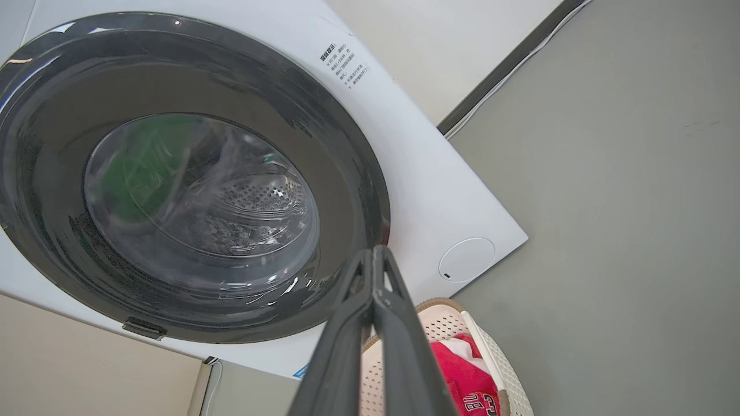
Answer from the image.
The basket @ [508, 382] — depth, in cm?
33.5
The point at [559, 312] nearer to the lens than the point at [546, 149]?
Yes.
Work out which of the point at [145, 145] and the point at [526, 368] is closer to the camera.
point at [145, 145]
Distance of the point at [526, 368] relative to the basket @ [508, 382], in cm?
14.9
